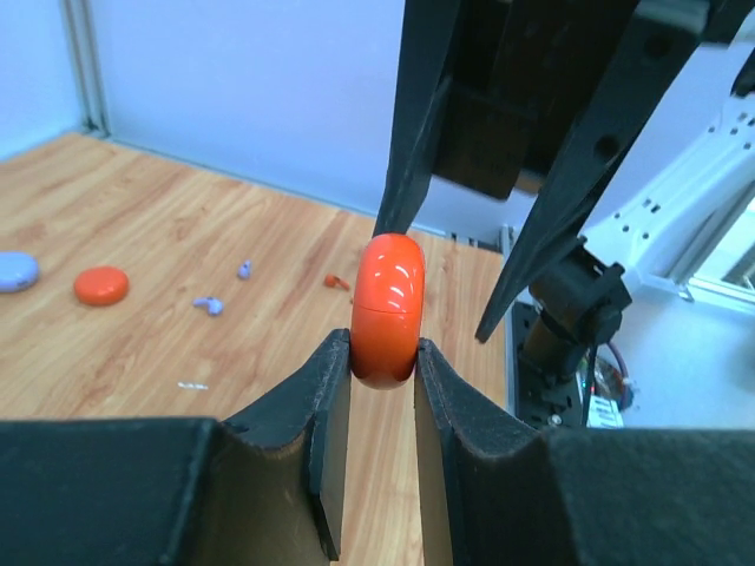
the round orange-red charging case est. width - 0.019m.
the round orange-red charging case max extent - 0.045m.
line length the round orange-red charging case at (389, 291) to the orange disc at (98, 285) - 0.440m.
